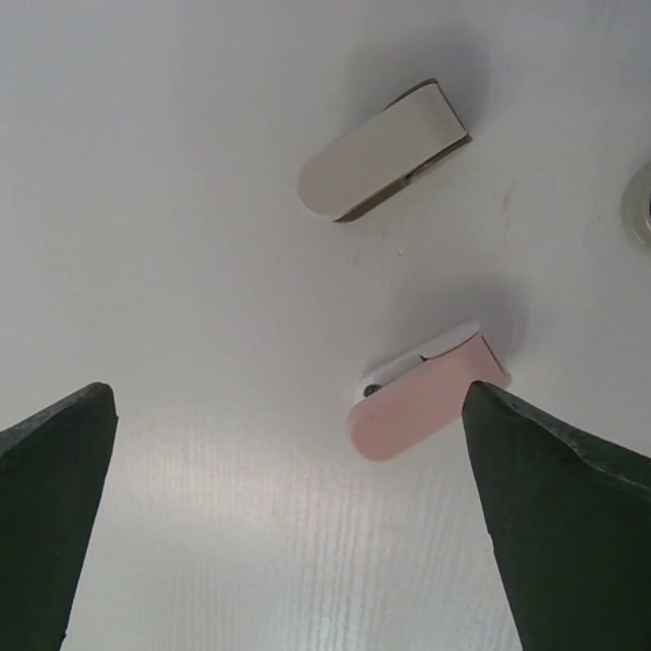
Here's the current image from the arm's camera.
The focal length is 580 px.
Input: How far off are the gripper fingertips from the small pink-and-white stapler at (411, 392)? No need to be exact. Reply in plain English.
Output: Measured at the fingertips, my distance to the small pink-and-white stapler at (411, 392) is 82 millimetres.
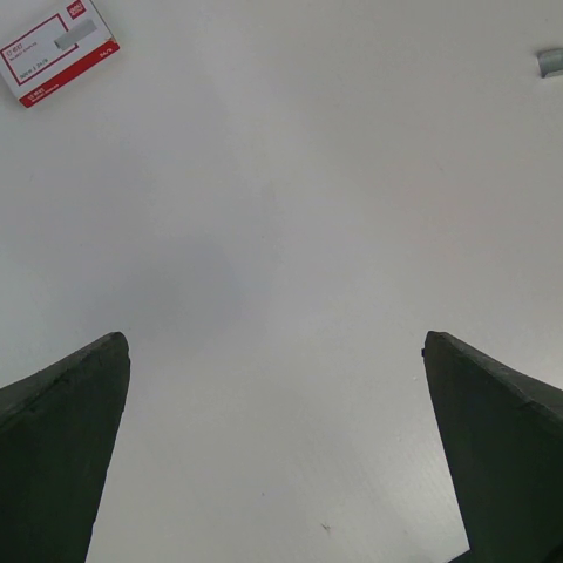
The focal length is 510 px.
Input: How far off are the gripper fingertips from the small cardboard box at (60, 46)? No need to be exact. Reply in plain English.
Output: Measured at the fingertips, my distance to the small cardboard box is 255 millimetres.
